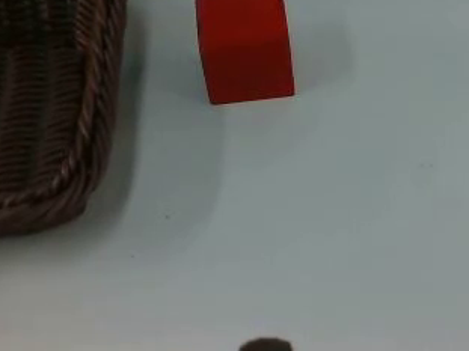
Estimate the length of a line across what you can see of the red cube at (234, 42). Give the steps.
Physical size ~ 4.8 cm
Edges: (199, 47), (289, 36)
Size in the image = sqrt((289 - 199)**2 + (47 - 36)**2) = 91 px
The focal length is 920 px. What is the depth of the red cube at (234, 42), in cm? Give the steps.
Depth = focal length * physical size / size in the image = 920 * 4.8 / 91 = 48.5 cm
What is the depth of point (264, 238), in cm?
46.7
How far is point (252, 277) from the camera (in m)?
0.452
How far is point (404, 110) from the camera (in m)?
0.519
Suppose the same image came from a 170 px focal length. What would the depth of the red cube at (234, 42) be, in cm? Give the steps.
Depth = focal length * physical size / size in the image = 170 * 4.8 / 91 = 9.0 cm
